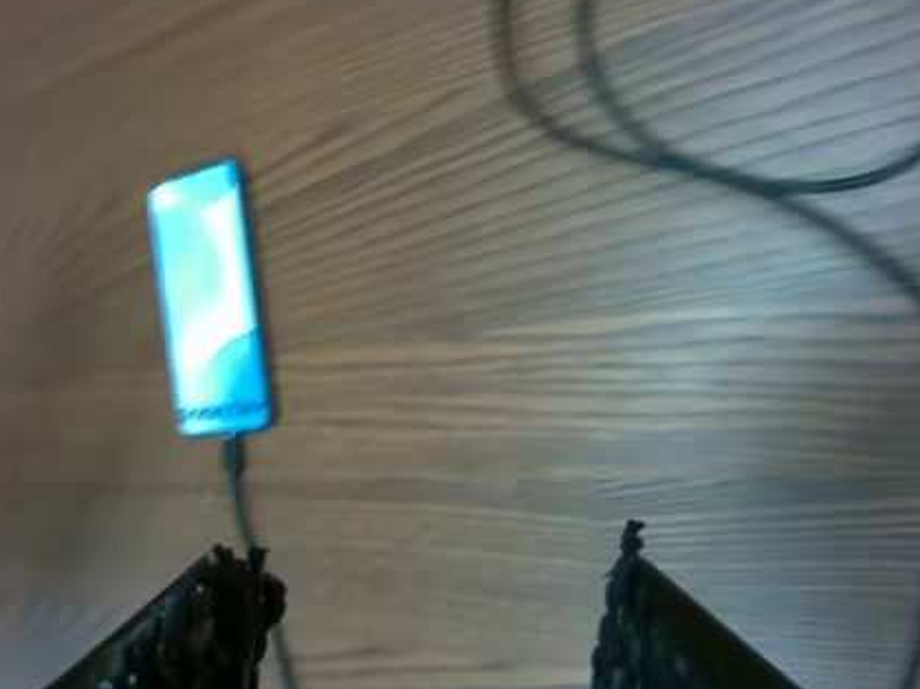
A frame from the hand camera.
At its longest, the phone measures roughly 15.6cm.
